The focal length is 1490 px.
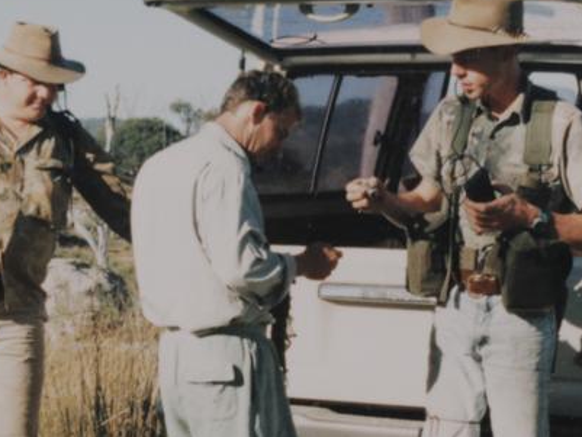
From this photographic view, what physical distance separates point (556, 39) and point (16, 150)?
207 cm

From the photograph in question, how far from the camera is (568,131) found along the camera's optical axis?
4557mm

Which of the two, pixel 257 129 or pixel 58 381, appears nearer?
pixel 257 129

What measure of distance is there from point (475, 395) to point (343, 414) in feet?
3.13

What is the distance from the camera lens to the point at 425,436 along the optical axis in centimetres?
480

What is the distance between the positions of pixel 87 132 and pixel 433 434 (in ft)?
5.21

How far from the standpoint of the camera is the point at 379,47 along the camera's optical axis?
250 inches

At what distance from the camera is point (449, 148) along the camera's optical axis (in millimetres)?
4808

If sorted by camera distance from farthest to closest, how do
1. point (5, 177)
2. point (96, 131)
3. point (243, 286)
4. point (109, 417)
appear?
point (96, 131) > point (109, 417) > point (5, 177) > point (243, 286)

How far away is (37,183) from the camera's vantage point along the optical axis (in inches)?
194

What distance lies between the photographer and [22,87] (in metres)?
4.97

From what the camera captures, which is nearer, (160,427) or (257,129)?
(257,129)

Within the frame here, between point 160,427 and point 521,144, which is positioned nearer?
point 521,144

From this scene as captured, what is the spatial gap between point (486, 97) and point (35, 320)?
1657 mm

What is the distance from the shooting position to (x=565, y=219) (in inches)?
176

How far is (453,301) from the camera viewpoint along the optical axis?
470 centimetres

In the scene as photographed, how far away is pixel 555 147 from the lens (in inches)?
180

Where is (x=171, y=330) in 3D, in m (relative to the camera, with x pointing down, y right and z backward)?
(0.31, -0.33, -4.15)

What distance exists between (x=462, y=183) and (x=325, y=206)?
2.20 metres

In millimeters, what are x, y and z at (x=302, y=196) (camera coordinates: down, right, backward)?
(-100, 53, -6896)

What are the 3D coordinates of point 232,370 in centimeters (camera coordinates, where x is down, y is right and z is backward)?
(41, -16, -405)

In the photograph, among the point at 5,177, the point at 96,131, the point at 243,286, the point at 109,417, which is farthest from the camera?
the point at 96,131

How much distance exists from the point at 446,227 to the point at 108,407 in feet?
6.53
